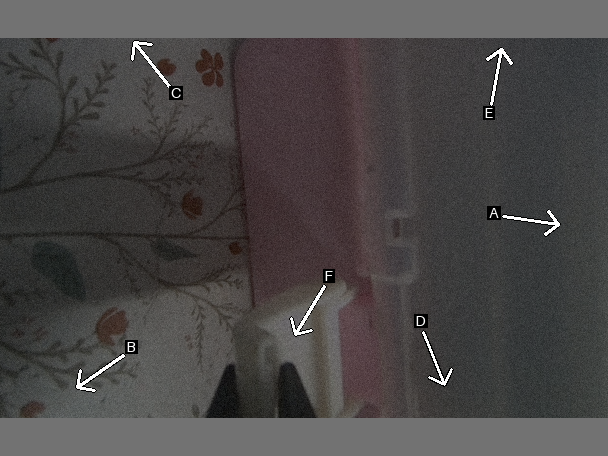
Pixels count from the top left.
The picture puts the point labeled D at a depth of 106 millimetres.
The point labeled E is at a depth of 86 millimetres.
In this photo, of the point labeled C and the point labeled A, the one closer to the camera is the point labeled A.
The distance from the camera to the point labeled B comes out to 105 millimetres.
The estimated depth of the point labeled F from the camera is 95 millimetres.
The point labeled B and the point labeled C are 119 millimetres apart.
